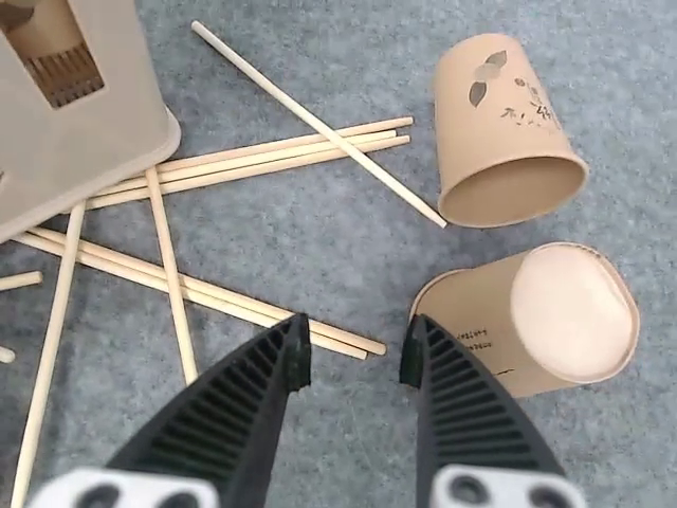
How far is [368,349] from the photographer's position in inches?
9.60

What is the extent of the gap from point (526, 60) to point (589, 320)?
0.487ft

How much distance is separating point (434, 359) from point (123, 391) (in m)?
0.170

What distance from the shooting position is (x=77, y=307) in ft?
0.763

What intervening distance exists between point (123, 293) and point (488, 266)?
17.6 cm

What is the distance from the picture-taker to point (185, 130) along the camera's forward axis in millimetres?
269

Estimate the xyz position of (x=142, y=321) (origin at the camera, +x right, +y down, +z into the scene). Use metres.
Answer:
(-0.101, 0.033, 0.235)

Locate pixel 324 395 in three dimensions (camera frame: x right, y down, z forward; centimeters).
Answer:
(-1.2, 7.0, 23.7)

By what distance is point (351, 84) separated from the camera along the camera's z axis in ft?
0.969

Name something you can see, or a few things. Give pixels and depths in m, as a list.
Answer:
- basket [74, 118]: 0.186 m

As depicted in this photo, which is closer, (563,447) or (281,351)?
(281,351)

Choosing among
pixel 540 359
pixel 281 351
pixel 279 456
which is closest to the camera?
pixel 281 351

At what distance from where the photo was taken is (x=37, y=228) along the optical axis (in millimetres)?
236

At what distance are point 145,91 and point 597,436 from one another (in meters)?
0.277

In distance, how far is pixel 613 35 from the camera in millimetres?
341

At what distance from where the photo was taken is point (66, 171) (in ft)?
0.677

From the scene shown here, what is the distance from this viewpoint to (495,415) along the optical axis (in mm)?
95

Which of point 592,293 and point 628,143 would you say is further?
point 628,143
